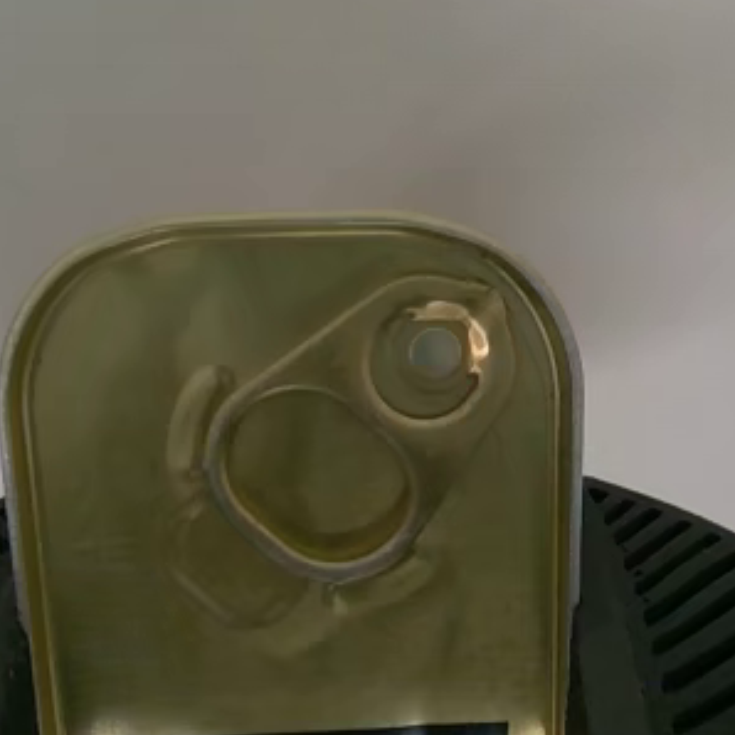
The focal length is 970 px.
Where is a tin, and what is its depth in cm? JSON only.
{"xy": [302, 642], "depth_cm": 9.2}
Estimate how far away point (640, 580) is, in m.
0.10
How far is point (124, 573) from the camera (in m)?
0.09
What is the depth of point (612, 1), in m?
0.17
